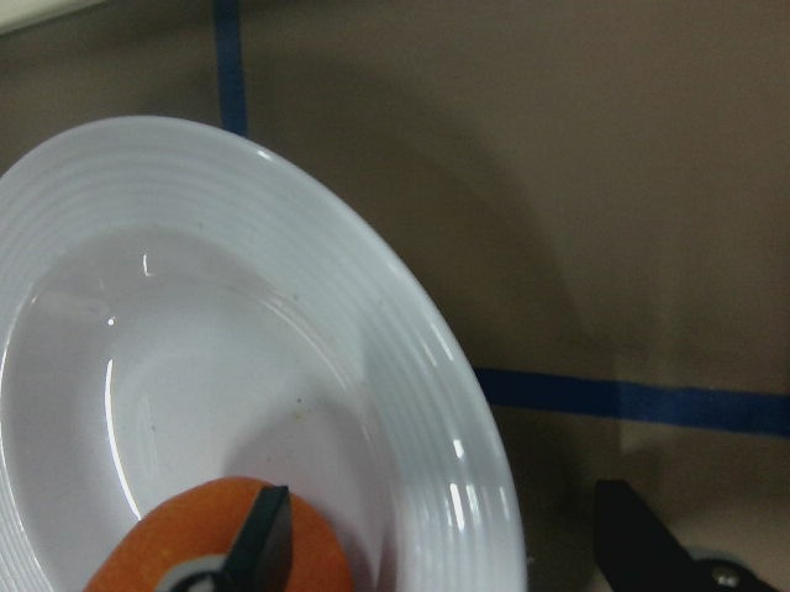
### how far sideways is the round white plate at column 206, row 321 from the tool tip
From here, 7.2 cm left.

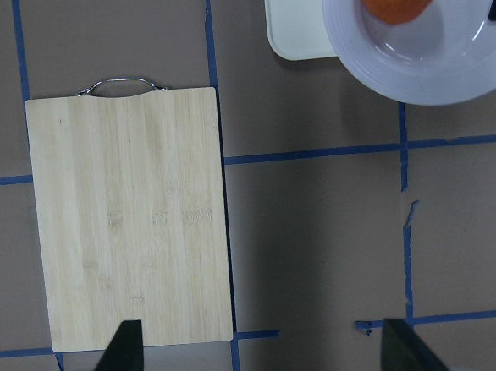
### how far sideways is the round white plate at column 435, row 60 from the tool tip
From here, 20.7 cm right.

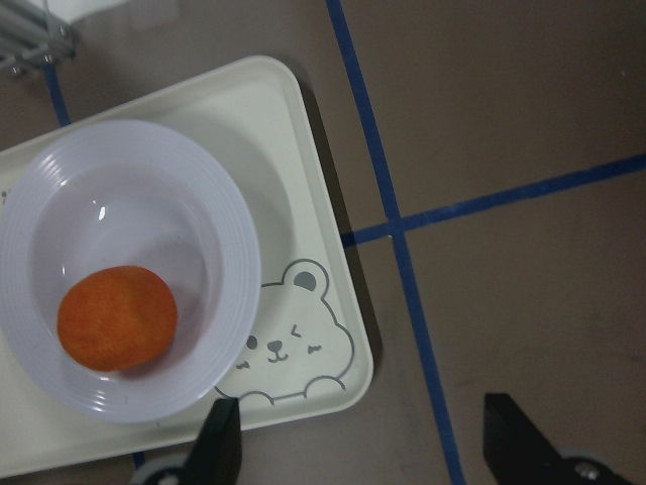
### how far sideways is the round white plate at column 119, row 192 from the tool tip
From here, 16.9 cm left.

